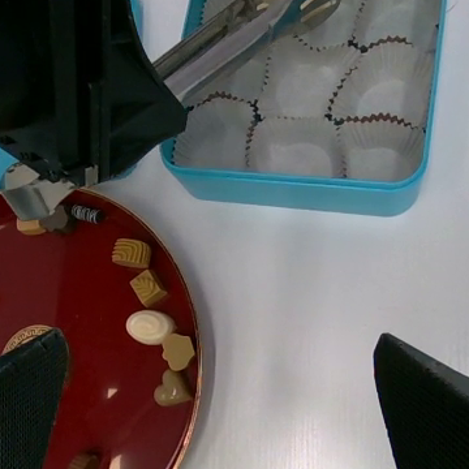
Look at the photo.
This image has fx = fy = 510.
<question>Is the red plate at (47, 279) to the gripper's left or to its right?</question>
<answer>Confirmed: left.</answer>
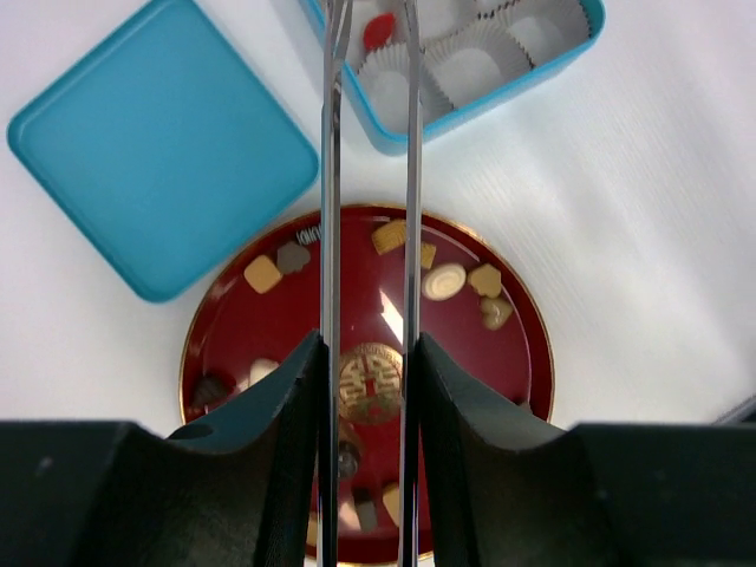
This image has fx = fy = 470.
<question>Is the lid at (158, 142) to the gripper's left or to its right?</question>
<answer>Confirmed: left.</answer>
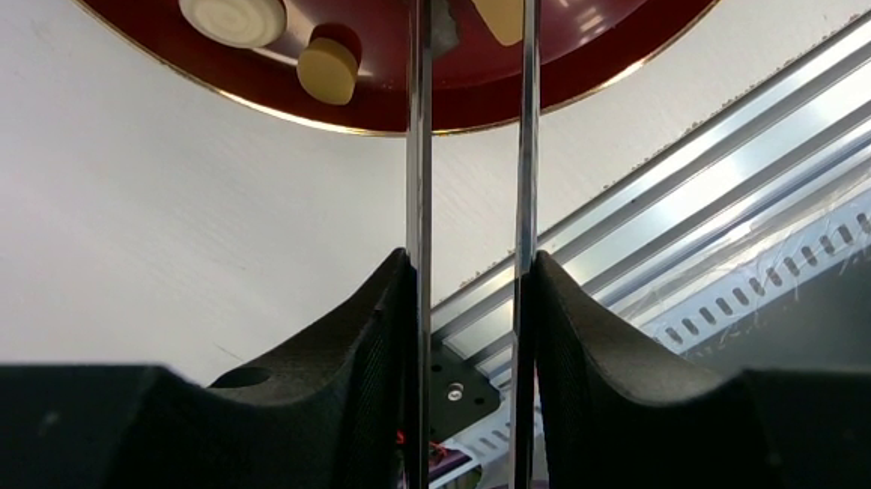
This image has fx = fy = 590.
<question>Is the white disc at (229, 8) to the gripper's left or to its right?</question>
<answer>Confirmed: left.</answer>
